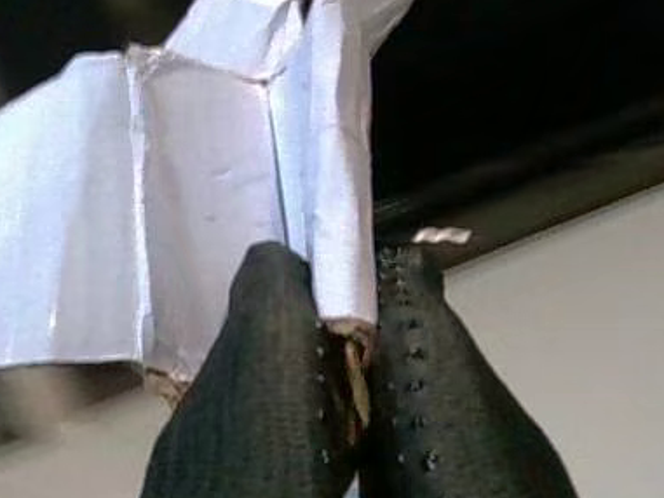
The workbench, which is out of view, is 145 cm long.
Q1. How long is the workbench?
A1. 145 cm

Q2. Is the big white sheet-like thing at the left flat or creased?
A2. Creased

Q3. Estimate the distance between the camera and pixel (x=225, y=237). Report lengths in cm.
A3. 11.5 cm

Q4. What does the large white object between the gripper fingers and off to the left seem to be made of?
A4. Cardboard or stiff paper

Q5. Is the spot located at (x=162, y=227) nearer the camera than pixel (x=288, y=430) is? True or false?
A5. false

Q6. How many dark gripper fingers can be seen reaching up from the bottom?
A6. Two fingers

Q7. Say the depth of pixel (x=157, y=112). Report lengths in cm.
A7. 12.8 cm

